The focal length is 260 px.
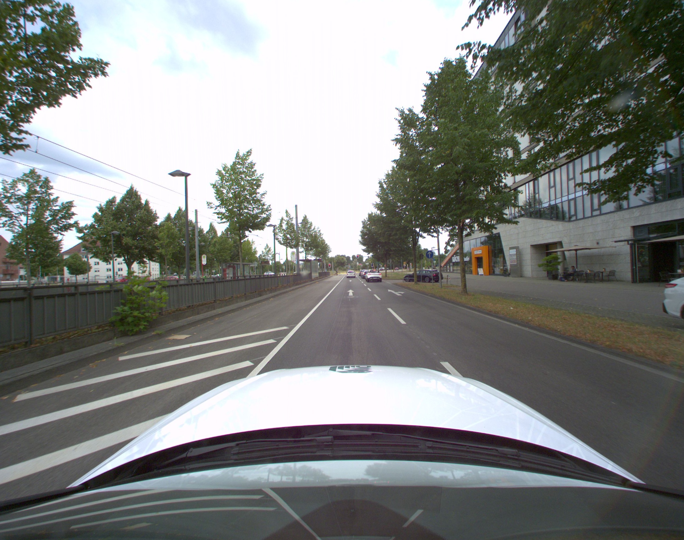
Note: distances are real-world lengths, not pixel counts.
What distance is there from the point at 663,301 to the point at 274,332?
9.77 m

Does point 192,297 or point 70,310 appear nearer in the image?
point 70,310

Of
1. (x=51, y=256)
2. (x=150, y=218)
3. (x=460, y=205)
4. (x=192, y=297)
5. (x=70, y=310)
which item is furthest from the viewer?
(x=150, y=218)

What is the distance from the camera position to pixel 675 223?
14.9 meters

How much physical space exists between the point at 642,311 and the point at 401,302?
809 centimetres

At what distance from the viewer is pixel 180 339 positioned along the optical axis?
5.95 m

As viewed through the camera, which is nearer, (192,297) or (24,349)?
(24,349)

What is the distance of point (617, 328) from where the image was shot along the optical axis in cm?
576

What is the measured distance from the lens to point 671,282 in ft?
20.7

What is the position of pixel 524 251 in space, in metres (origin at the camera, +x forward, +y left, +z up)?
(27.81, -19.33, 1.79)

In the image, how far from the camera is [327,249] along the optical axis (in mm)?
43839

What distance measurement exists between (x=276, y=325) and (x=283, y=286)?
12.7 metres

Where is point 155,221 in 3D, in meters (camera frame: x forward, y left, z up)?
(35.35, 26.44, 6.36)

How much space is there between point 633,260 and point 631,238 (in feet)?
7.10

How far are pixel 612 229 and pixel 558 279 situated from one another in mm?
5494

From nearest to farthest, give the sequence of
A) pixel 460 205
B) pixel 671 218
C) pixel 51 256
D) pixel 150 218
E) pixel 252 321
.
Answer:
pixel 252 321, pixel 460 205, pixel 671 218, pixel 51 256, pixel 150 218

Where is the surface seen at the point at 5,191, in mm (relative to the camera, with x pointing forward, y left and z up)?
(13411, 17878, 4001)

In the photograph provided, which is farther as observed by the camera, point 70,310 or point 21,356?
point 70,310

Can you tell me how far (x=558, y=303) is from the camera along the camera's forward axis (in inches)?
419

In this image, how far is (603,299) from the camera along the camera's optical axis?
11.3 m

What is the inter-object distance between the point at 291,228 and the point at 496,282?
19705mm

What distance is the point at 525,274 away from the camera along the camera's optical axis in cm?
2790

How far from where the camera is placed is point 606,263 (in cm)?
1900
